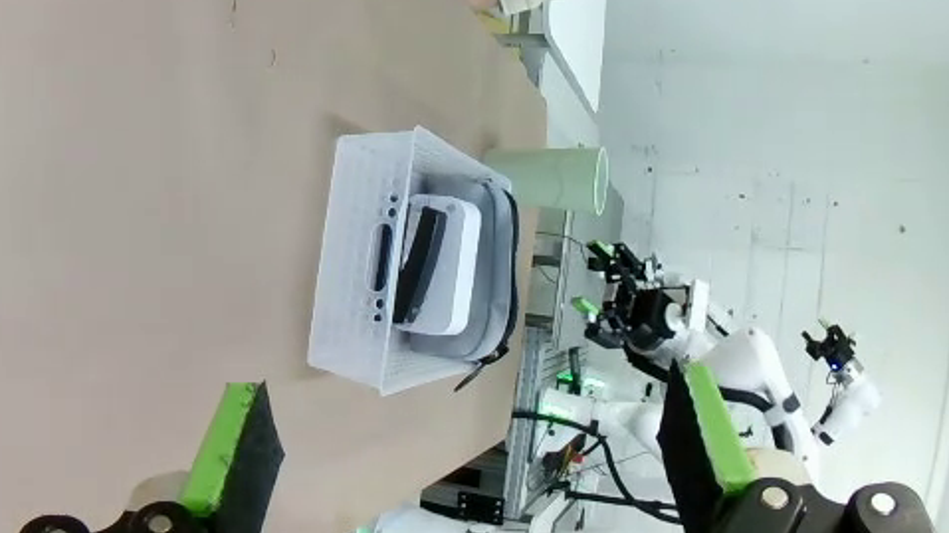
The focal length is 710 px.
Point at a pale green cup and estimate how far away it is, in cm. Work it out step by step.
Location: (565, 179)
Opposite edges: (545, 149), (545, 207)
Apparent size = 207 − 149 = 58 px
Real size ≈ 7.6 cm
Distance = focal length × real size ÷ apparent size = 710 × 7.6 ÷ 58 = 93.0 cm
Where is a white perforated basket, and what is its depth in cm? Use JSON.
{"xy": [381, 169], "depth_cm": 57.4}
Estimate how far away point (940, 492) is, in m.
2.668
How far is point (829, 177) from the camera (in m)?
3.286
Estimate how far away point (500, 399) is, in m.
1.131
